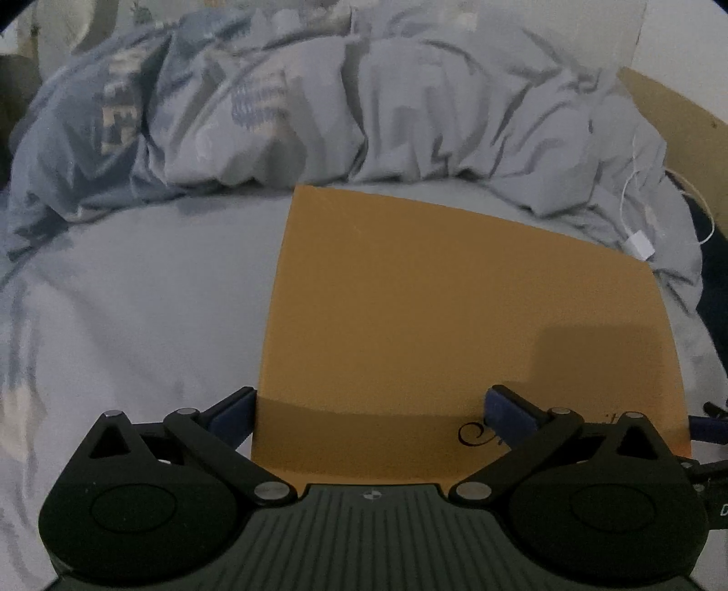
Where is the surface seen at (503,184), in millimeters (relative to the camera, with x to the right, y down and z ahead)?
(207, -207, 497)

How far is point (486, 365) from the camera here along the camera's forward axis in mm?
148

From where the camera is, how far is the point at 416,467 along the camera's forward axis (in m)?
0.12

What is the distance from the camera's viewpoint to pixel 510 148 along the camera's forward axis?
489 mm

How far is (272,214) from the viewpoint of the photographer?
0.39 meters

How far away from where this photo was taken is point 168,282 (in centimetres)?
29.5

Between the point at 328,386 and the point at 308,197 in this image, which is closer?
the point at 328,386

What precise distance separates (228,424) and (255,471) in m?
0.04

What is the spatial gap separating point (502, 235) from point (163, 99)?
0.53m

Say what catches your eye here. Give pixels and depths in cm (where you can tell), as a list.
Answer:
- flat tan cardboard box (460,318): 15.6 cm
- wooden headboard (673,118)
- crumpled grey-blue duvet (318,113): 39.1 cm

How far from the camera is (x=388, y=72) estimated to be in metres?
0.44

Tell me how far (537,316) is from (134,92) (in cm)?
59.3

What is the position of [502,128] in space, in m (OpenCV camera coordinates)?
(0.211, -0.305, 0.480)

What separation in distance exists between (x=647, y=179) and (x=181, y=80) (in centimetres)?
90.8

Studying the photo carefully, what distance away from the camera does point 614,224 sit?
498 mm

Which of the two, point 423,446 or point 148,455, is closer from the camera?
point 148,455

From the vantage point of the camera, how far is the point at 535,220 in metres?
0.48

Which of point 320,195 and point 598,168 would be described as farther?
point 598,168
